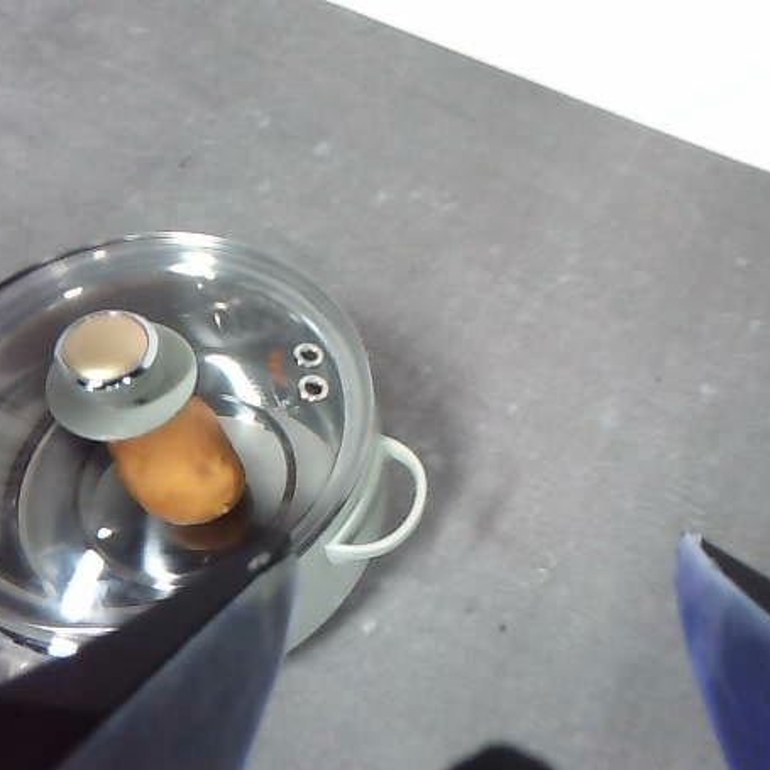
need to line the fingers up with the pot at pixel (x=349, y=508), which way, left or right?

Left.

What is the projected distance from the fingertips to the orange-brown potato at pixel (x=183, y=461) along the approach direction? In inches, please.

10.5 inches.

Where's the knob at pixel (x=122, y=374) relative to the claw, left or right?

Left.

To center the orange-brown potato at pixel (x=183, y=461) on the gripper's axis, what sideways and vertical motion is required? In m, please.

Left by 0.167 metres / down by 0.109 metres.

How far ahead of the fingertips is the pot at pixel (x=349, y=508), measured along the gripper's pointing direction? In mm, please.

232 millimetres.

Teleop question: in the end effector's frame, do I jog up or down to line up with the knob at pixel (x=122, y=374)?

Down.

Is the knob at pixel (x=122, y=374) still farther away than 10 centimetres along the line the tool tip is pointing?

Yes.

